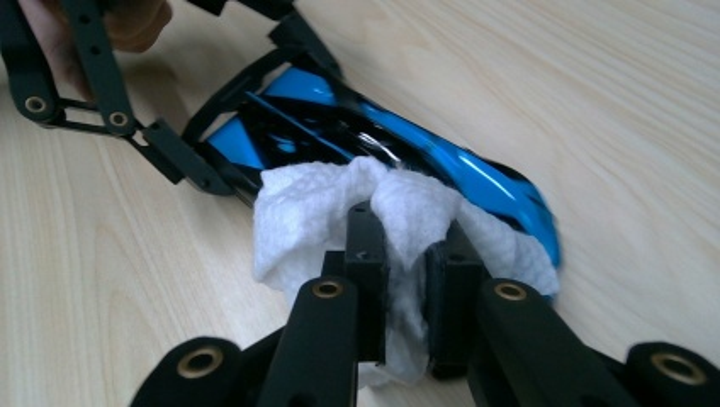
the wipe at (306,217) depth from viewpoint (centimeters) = 8.7
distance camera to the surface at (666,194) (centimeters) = 13.4
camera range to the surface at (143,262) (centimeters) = 16.2
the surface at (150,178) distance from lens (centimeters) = 18.7
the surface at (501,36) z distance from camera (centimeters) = 19.1
